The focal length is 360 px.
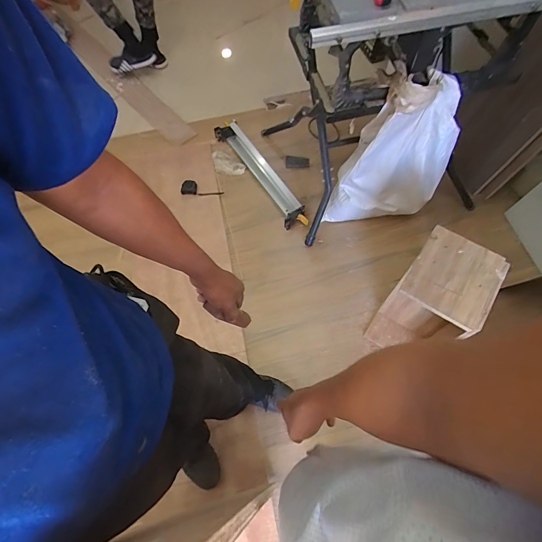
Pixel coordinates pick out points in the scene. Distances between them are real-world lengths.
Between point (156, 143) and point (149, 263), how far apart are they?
73.5cm

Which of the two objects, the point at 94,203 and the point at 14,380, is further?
the point at 94,203

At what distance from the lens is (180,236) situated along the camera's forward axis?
0.509m

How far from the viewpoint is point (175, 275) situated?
1.370 meters

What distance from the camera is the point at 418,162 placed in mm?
1180

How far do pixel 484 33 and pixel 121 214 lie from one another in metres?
1.264

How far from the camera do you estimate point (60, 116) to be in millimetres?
256

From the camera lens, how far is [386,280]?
1437 millimetres

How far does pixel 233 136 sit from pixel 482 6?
1130mm

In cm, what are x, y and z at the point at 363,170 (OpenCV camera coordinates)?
(31.8, -34.7, 123.1)

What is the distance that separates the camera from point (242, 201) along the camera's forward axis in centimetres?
161.5

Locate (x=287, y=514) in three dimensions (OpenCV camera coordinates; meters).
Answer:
(0.020, 0.289, 0.423)

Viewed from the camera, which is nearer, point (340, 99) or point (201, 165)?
point (340, 99)

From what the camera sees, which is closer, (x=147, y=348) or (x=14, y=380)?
(x=14, y=380)

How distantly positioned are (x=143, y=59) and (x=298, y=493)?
84.44 inches

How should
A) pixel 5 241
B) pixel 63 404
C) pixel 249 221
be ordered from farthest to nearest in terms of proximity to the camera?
pixel 249 221 > pixel 63 404 > pixel 5 241

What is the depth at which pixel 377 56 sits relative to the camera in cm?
184.4

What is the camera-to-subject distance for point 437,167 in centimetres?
121.9

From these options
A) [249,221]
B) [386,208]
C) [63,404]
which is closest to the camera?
[63,404]

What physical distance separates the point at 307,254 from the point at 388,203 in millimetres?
380

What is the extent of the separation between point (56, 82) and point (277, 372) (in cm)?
118.6

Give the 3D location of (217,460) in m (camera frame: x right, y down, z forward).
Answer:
(-0.173, 0.610, 1.147)

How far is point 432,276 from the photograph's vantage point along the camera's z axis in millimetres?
965
